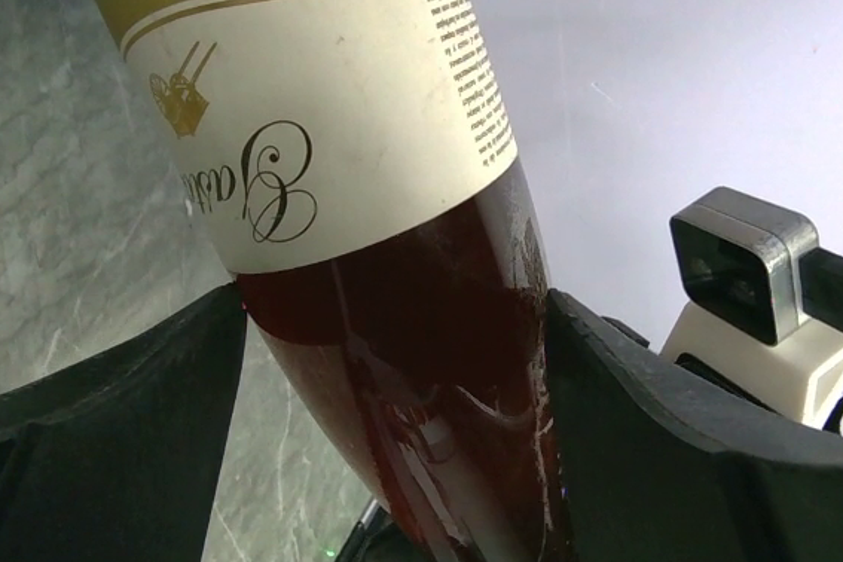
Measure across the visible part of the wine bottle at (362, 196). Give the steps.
Real span ~ 6.3 cm
Edges: (224, 262), (509, 127)
Span in pixels = sqrt((509 - 224)**2 + (262 - 127)**2) = 315 px
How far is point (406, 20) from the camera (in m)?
0.112
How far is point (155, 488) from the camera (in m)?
0.094
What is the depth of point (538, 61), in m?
0.526
